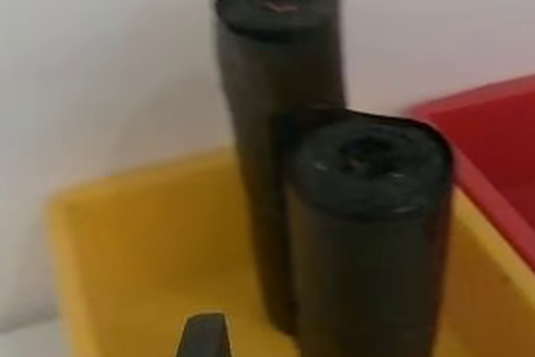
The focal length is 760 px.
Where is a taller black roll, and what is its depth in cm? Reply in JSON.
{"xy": [369, 177], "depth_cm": 19.9}
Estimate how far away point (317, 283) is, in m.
0.215
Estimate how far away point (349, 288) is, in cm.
20.9
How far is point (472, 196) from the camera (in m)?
0.353
